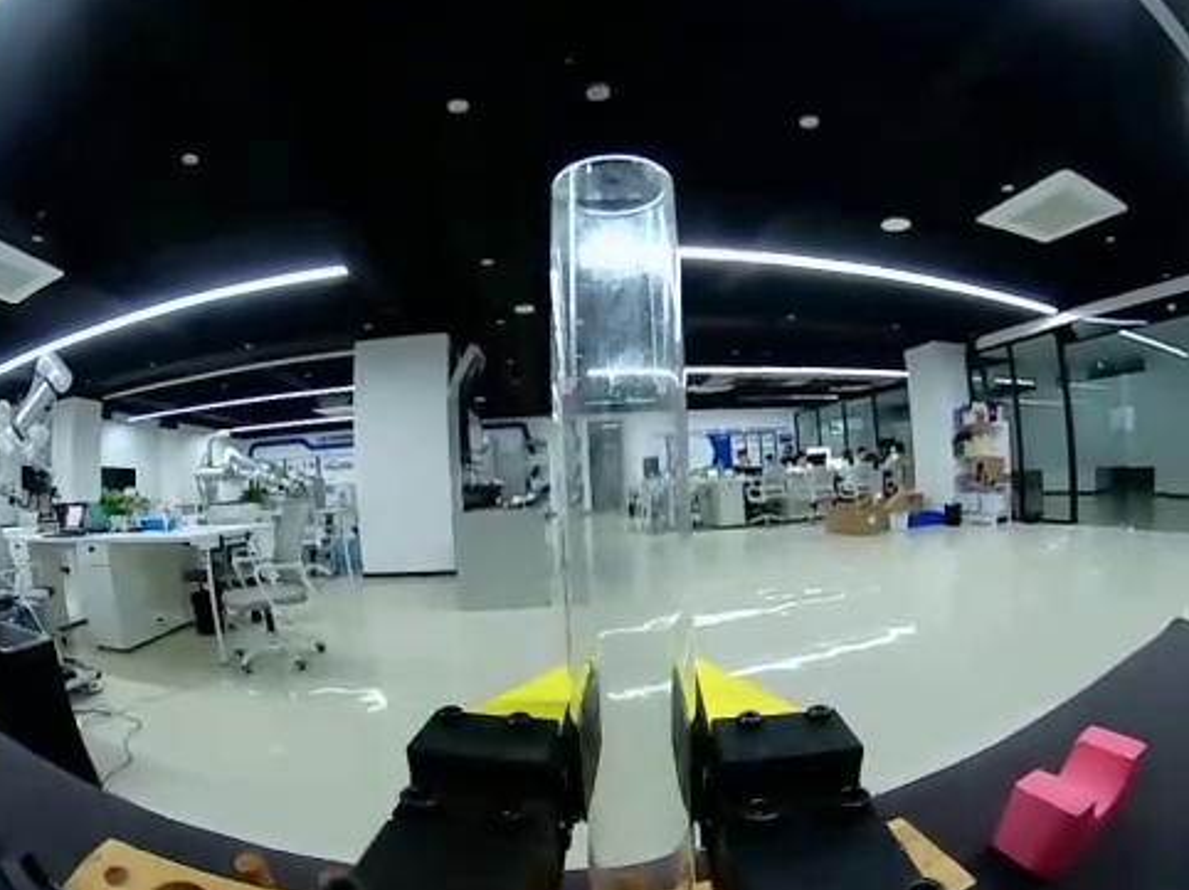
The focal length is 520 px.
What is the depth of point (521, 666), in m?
2.54
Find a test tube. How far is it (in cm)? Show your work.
Pixel: (620, 395)
Opposite edges: (560, 569), (686, 565)
Span in pixels = √((686 − 560)² + (569 − 565)²) = 126 px
Actual span ≈ 2.2 cm
Distance from the camera = focal length × actual span / span in pixels = 520 × 2.2 / 126 = 9.1 cm
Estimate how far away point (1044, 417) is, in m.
4.53
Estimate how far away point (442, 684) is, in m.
2.24
